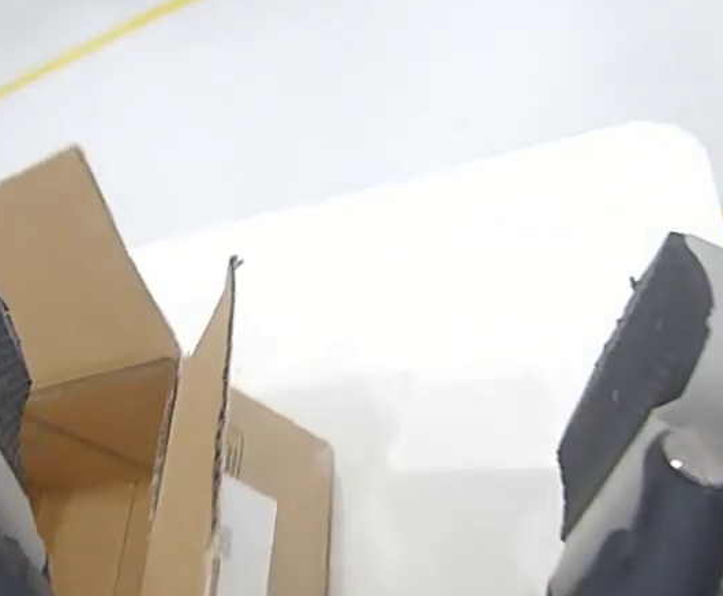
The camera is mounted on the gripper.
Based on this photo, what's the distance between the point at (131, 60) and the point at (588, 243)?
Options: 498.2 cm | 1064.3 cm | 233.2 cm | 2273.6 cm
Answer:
233.2 cm
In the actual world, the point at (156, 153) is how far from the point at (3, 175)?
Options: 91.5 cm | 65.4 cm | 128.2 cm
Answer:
91.5 cm
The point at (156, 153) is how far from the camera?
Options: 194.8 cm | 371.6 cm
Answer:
194.8 cm
